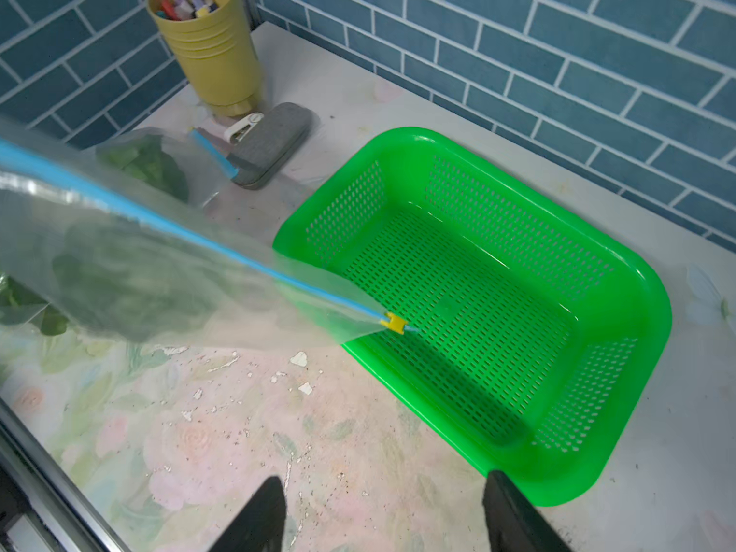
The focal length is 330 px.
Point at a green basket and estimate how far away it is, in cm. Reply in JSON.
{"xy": [535, 304], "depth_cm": 43.0}
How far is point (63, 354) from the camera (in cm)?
42.0
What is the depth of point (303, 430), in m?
0.383
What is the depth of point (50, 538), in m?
0.351
